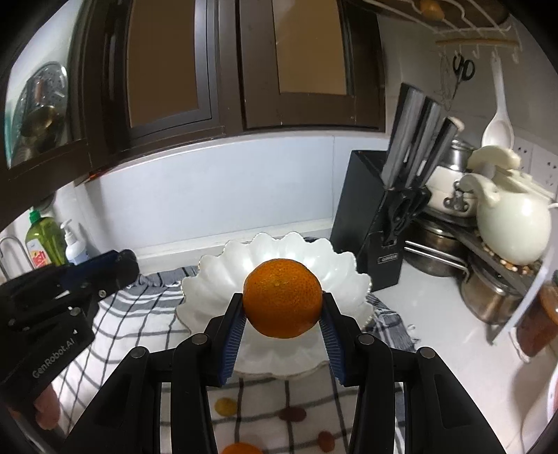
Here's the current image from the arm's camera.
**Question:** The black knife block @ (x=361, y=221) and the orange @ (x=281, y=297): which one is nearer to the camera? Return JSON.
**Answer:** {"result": "orange"}

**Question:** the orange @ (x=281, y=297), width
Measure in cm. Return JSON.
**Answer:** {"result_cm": 4.1}

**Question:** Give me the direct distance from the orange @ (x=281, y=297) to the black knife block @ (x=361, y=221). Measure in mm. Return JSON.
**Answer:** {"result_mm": 259}

